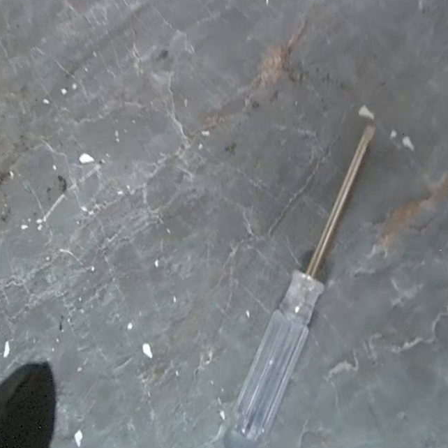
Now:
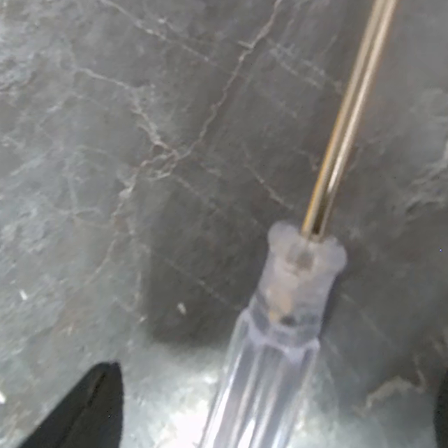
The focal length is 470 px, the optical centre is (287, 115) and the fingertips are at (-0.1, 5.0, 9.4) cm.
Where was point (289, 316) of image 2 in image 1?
[295, 311]
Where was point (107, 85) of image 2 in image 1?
[232, 205]
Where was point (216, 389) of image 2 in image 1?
[258, 358]
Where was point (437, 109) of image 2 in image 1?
[370, 231]
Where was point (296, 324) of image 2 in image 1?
[298, 315]
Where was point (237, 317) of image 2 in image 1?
[272, 315]
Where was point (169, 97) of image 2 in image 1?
[258, 213]
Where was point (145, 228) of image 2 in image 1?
[237, 271]
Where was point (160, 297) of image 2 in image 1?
[238, 307]
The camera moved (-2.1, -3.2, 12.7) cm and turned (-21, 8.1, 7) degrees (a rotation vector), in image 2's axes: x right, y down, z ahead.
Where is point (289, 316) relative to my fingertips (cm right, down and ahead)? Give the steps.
Match in image 1: (295, 311)
Lens distortion: small
With the camera's turn undone = (295, 311) rotated by (21, -8.1, -7) degrees = (242, 131)
Disparity in y = 131 - 316 = -185 px
Pixels from centre = 131 - 115 = 16 px
Depth = (focal length * move down - pixels from centre * move ahead) / disparity = (470 * (-3.2) - 16 * 12.7) / (-185) = (-1504 - 203.2) / (-185) = -1707.2 / (-185) = 9.2 cm
Right of the camera: about 0.1 cm
Down from the camera: about 3.7 cm
Offset = (right, down, depth) - fingertips = (0.1, 3.7, 9.2) - (-0.1, 5.0, 9.4) = (0.2, -1.3, -0.2) cm
If I closed now, would that point be between the fingertips? maybe
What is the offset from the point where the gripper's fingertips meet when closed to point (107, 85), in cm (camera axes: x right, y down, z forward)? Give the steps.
Match in image 1: (232, 205)
Lens distortion: small
With the camera's turn undone = (232, 205) rotated by (21, -8.1, -7) degrees = (164, 41)
Disparity in x = 164 - 107 = 57 px
Pixels from centre = 164 - 287 = -123 px
Depth = (focal length * move right - pixels from centre * move ahead) / disparity = (470 * (-2.1) - (-123) * 12.7) / 57 = (-987 - (-1562.1)) / 57 = 575.1 / 57 = 10.1 cm
Right of the camera = (x - centre x) * depth / focal length = (107 - 287) * 10.1 / 470 = -3.9 cm
Down from the camera = (y - centre y) * depth / focal length = (85 - 115) * 10.1 / 470 = -0.6 cm
Offset = (right, down, depth) - fingertips = (-3.9, -0.6, 10.1) - (-0.1, 5.0, 9.4) = (-3.8, -5.6, 0.7) cm
If I closed now, would that point be between the fingertips? no
